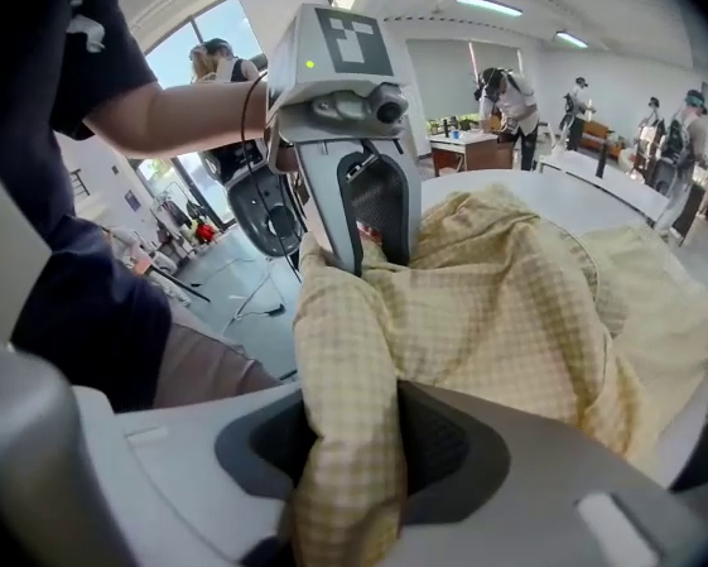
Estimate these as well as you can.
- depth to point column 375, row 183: 6 inches.
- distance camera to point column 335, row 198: 5 inches.
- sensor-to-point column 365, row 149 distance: 5 inches.
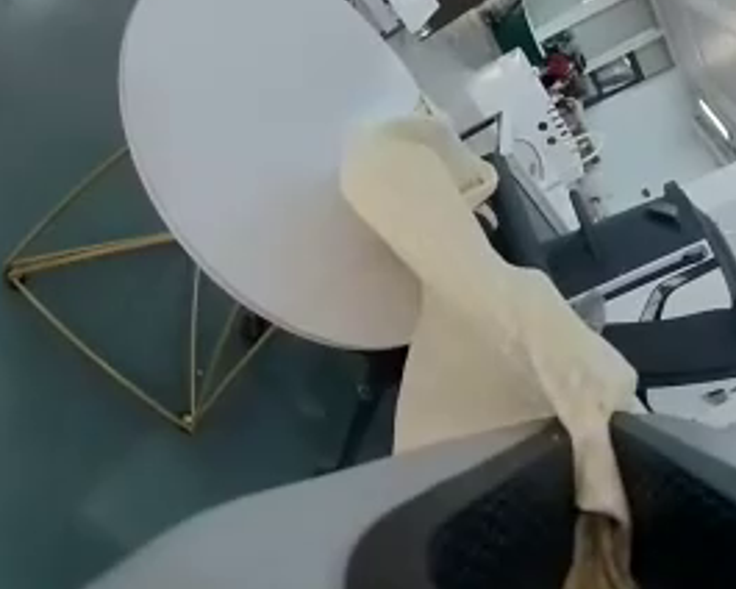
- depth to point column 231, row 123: 14 inches.
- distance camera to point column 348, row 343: 15 inches.
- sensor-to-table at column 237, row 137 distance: 14 inches.
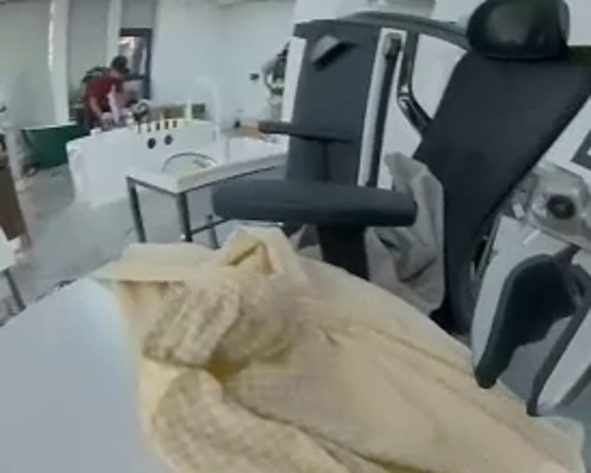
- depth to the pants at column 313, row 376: 8 inches.
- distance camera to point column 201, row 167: 59 inches.
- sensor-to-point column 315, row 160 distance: 37 inches.
